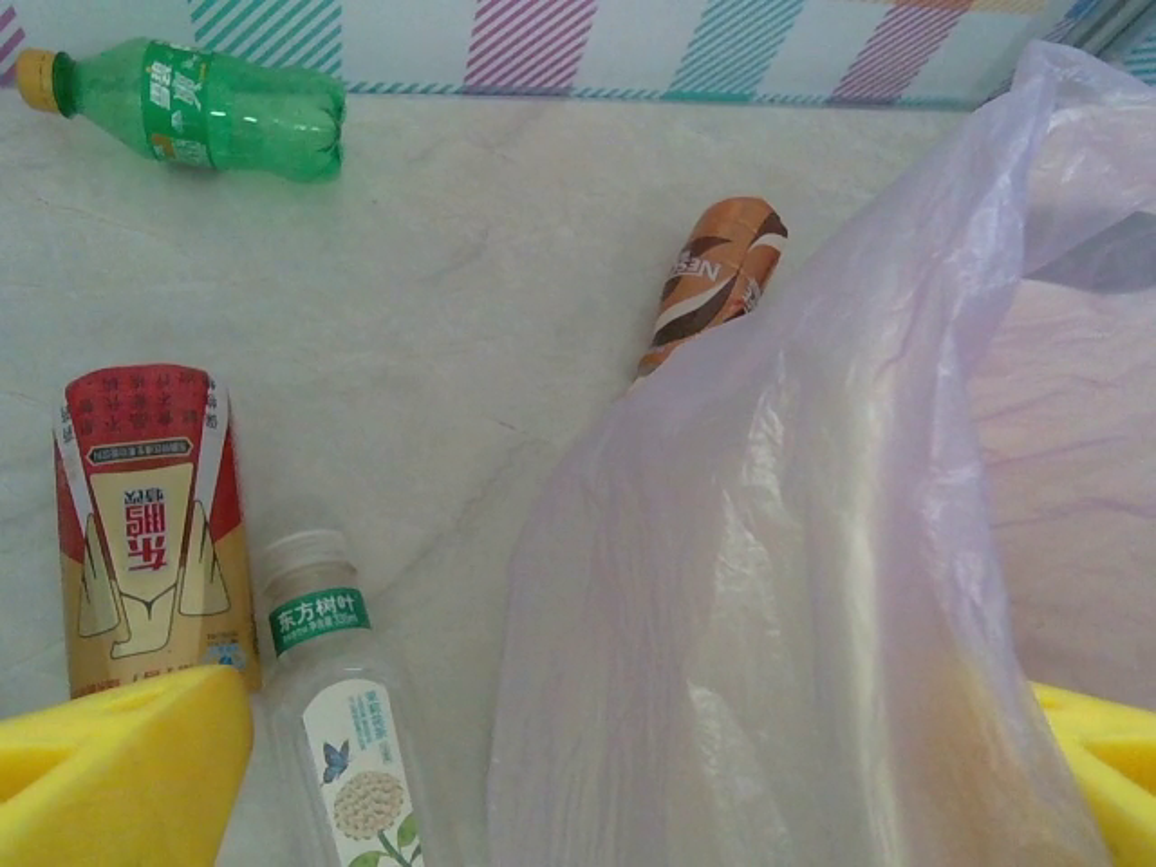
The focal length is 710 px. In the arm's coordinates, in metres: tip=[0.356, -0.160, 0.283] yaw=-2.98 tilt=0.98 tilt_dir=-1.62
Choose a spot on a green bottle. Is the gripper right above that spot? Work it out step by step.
Green bottle: pixel (190, 107)
Going straight down, the gripper lands at: (412, 777)
Gap right in the image ≈ -0.146 m
Gap up in the image ≈ 0.317 m
Image right, in the arm's axes = (cos(yaw), sin(yaw)) = (cos(-2.98), sin(-2.98)) = (-0.987, -0.161)
Image up, in the arm's axes = (-sin(yaw), cos(yaw)) = (0.161, -0.987)
Move = gap right × image right + gap up × image up = -0.146 × (-0.987, -0.161) + 0.317 × (0.161, -0.987) = (0.195, -0.289) m
Target = tip + move = (0.356, -0.160) + (0.195, -0.289) = (0.551, -0.449) m
Length of the move = √(0.195² + (-0.289)²) = 0.349 m
Lined up (within 0.02 m)? 0.349 ≥ 0.02, so no
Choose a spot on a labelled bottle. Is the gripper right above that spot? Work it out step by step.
Labelled bottle: pixel (354, 777)
Going straight down, the gripper lands at: (412, 777)
Gap right in the image ≈ -0.020 m
Gap up in the image ≈ -0.001 m
Image right, in the arm's axes = (cos(yaw), sin(yaw)) = (cos(-2.98), sin(-2.98)) = (-0.987, -0.161)
Image up, in the arm's axes = (-sin(yaw), cos(yaw)) = (0.161, -0.987)
Move = gap right × image right + gap up × image up = -0.020 × (-0.987, -0.161) + (-0.001) × (0.161, -0.987) = (0.020, 0.004) m
Target = tip + move = (0.356, -0.160) + (0.020, 0.004) = (0.376, -0.156) m
Length of the move = √(0.020² + 0.004²) = 0.02040 m
Lined up (within 0.02 m)? 0.02040 ≥ 0.02, so no
